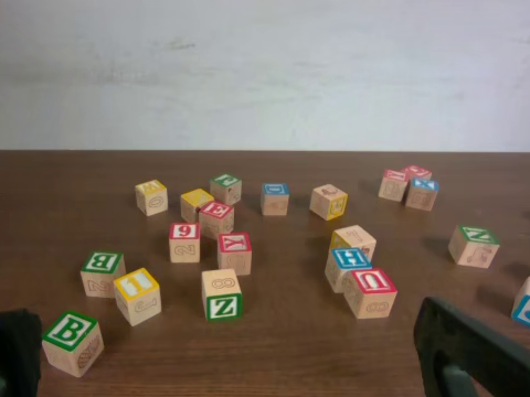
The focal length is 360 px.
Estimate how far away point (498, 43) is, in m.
0.540
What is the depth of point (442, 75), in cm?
56.4
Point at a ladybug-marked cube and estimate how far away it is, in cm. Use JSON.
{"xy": [73, 341], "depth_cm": 25.2}
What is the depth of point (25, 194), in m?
0.491
